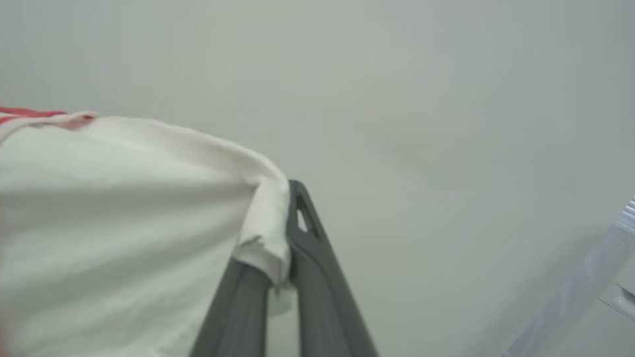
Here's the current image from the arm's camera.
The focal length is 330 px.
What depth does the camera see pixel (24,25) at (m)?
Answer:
0.46 meters
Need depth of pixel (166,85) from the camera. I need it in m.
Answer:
0.53 meters
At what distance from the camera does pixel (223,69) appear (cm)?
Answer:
54 centimeters
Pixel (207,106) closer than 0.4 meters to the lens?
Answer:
nope
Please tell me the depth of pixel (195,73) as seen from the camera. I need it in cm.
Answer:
53 centimeters
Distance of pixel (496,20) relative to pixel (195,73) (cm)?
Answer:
49 centimeters
